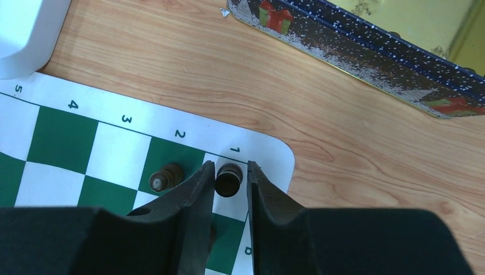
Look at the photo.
What distance along the pointing axis separates the jaws from the board at (90,138) (millimetres)? Format: JSON

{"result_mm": 22}

How far apart sideways are the gripper tips and the board at (90,138), and in what direction (millimetres)? Format: JSON Use signs: + is right.

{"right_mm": -94}

